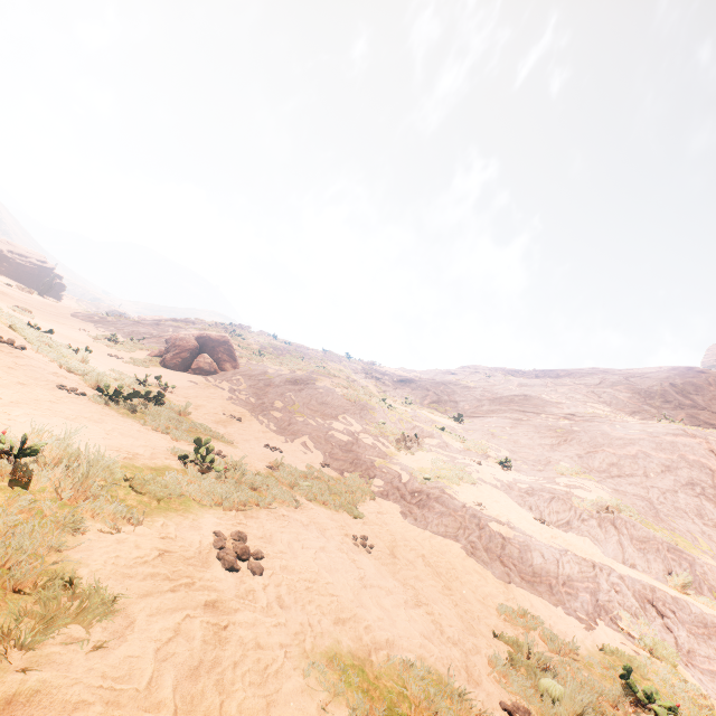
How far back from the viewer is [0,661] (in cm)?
173

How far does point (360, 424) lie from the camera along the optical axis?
15.8 m

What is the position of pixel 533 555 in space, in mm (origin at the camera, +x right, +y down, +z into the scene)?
(4218, 4757, 8625)

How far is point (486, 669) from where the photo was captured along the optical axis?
417cm

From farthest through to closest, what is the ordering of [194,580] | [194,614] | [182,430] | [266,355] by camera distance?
1. [266,355]
2. [182,430]
3. [194,580]
4. [194,614]

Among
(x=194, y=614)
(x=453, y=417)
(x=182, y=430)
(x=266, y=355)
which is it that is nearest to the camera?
(x=194, y=614)

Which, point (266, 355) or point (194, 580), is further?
point (266, 355)

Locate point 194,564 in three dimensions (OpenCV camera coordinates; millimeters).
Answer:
(-1545, 1946, 3375)

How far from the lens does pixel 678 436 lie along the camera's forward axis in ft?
55.2

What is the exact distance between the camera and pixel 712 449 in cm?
1605

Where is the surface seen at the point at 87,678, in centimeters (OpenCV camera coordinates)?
(-139, 165, 184)

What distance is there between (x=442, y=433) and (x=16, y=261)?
6242cm

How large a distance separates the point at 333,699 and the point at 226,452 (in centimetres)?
694

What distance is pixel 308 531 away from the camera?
590 cm

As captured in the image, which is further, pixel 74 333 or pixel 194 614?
pixel 74 333

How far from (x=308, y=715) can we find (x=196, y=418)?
1013cm

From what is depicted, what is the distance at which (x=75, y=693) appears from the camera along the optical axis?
68.6 inches

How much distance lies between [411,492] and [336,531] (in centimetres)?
461

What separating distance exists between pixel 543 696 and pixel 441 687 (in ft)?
5.55

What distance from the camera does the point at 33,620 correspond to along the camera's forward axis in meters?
1.85

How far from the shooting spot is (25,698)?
162cm

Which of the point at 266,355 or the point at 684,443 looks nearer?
the point at 684,443

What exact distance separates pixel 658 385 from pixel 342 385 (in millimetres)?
27738
